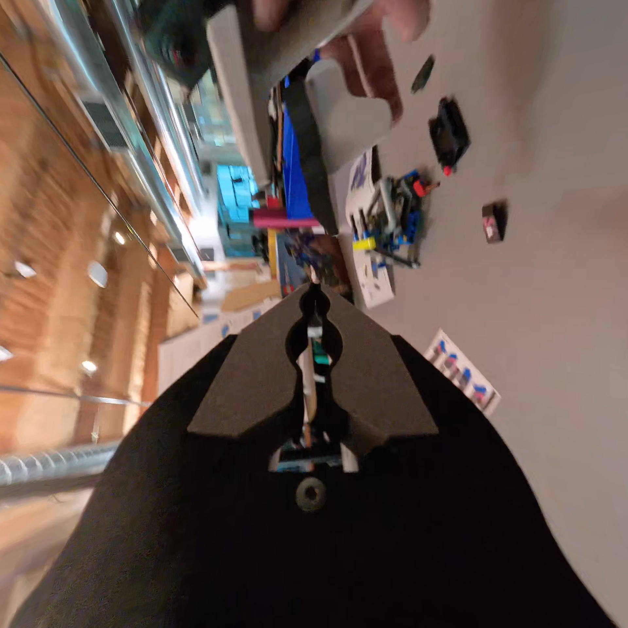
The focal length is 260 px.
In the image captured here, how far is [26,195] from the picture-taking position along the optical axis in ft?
9.473

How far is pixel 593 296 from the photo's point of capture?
13.4cm

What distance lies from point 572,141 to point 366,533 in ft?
0.669

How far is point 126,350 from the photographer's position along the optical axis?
167.09 inches

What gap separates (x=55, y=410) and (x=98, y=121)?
3336 mm

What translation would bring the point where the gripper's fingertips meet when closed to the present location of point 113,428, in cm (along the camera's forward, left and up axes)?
(369.3, 291.9, -169.2)

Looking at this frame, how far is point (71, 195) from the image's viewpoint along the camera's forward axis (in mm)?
3593

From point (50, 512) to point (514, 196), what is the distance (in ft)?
12.213

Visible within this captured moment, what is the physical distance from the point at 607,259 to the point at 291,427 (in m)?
0.167

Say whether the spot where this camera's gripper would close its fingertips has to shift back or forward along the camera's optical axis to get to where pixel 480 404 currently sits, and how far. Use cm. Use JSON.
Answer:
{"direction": "forward", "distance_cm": 5.8}

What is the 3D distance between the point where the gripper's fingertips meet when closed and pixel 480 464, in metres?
0.112

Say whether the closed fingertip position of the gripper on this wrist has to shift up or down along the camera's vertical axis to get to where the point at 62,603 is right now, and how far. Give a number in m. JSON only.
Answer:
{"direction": "down", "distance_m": 0.058}

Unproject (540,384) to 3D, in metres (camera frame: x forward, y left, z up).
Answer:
(0.162, -0.140, -0.043)

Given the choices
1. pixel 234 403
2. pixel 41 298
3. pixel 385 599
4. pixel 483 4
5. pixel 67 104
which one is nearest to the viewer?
pixel 385 599

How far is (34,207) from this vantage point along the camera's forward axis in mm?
2998

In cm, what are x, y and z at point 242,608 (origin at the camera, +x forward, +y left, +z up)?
(3.8, 1.0, -4.2)

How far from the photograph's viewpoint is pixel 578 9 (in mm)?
134

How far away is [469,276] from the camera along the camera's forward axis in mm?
216

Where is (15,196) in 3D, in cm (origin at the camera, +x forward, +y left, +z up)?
(275.4, 311.9, 123.2)

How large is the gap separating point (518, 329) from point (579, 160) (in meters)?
0.098

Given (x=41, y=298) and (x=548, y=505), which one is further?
(x=41, y=298)

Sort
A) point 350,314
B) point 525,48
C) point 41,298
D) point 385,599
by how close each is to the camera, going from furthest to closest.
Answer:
1. point 41,298
2. point 525,48
3. point 350,314
4. point 385,599

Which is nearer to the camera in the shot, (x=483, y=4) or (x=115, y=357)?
(x=483, y=4)

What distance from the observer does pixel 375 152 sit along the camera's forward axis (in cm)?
38.5

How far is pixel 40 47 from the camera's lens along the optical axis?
286.9cm

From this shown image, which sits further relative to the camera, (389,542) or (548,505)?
(548,505)

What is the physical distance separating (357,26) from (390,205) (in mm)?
136
